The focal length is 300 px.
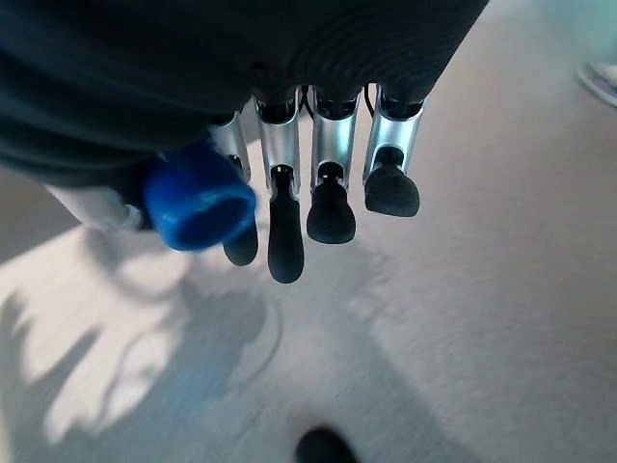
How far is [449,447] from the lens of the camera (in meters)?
0.355

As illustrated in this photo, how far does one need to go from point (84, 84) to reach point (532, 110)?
2.294ft

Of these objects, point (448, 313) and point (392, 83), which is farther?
point (448, 313)

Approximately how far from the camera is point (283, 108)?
0.374 ft

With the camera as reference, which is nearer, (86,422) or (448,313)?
(86,422)

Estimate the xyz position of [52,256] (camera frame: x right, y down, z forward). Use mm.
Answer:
(-280, 12, 355)

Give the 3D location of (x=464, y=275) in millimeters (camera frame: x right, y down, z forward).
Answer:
(234, 40, 421)

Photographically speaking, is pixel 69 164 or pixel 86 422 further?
pixel 86 422

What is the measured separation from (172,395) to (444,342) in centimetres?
33.6

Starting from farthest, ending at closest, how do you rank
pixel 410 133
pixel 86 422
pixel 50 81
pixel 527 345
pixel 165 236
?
pixel 527 345
pixel 86 422
pixel 410 133
pixel 165 236
pixel 50 81

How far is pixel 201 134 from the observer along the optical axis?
70mm

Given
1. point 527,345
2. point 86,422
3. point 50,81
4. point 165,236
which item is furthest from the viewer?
point 527,345

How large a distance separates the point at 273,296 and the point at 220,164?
0.317m

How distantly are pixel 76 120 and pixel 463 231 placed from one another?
48.0cm

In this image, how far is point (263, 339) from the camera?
0.370 meters

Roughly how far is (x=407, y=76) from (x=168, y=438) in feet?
1.281

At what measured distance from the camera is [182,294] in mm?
370

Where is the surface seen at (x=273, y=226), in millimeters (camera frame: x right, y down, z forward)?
(-9, -8, 127)

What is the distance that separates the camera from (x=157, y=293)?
1.200 ft

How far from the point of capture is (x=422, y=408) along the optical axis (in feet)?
1.199

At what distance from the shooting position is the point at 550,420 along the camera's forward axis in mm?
374

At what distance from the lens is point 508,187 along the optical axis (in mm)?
472

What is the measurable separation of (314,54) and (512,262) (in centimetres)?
48.2
